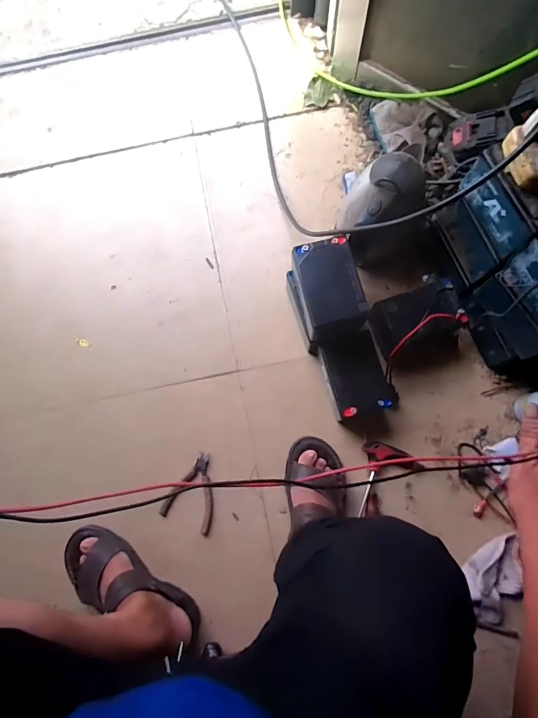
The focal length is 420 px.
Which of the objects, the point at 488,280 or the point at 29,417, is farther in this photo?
the point at 29,417

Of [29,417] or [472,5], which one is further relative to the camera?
[29,417]

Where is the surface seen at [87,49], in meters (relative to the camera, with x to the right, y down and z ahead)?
(-0.476, -0.815, 1.093)

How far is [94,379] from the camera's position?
91.2 cm

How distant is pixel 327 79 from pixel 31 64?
76.8 centimetres

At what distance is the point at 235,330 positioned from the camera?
2.945 ft

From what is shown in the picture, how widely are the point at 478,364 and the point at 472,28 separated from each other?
626 millimetres

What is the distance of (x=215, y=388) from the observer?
0.878 metres

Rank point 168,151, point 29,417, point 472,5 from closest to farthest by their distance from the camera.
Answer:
point 472,5, point 29,417, point 168,151

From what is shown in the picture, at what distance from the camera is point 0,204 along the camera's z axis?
0.975 m

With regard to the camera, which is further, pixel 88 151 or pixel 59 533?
pixel 88 151

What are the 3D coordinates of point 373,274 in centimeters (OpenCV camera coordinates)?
(22.6, -18.2, 89.4)

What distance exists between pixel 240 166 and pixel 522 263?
0.651m

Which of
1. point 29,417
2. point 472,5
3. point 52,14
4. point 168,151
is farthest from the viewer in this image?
point 52,14

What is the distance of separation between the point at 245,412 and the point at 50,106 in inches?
36.77

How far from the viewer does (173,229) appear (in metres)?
0.938

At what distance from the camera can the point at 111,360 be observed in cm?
91.4

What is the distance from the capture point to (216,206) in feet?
3.151

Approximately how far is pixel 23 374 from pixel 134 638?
592 millimetres

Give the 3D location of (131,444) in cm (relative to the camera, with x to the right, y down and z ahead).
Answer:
(-28.8, 17.8, 86.9)

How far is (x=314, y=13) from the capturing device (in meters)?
1.027

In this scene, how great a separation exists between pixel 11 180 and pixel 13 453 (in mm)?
646

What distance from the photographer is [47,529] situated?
2.687ft
